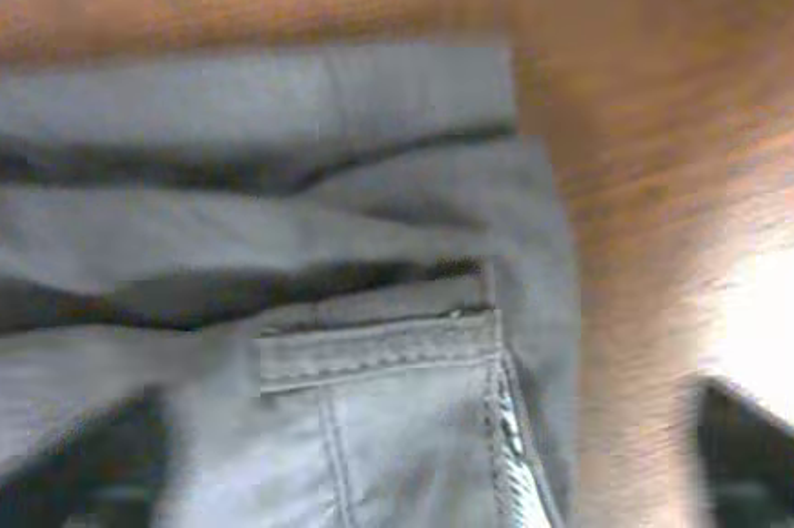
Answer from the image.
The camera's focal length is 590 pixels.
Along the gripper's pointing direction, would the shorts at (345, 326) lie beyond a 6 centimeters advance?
no

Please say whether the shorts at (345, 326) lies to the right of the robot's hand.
no

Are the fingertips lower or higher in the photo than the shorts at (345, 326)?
lower

